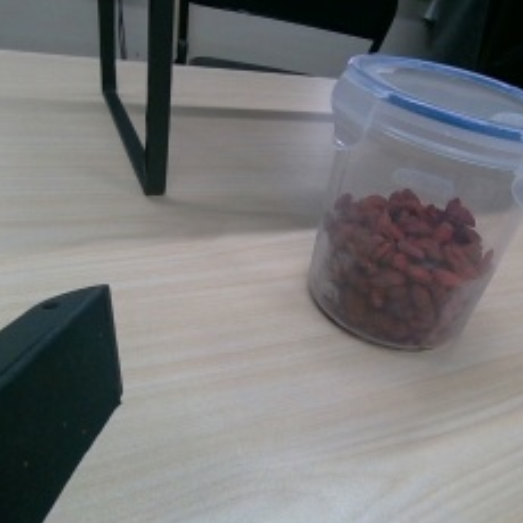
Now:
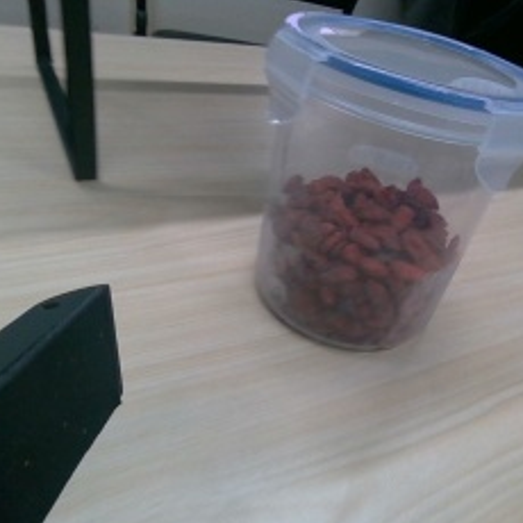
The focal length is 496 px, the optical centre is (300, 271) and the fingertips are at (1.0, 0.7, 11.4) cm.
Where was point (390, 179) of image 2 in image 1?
[429, 199]
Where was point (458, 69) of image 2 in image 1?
[496, 105]
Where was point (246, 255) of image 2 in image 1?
[300, 264]
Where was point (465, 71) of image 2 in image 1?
[502, 107]
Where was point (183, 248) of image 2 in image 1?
[244, 256]
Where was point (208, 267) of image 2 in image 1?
[266, 273]
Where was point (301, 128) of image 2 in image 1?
[356, 153]
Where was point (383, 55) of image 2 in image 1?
[432, 92]
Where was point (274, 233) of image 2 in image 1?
[330, 243]
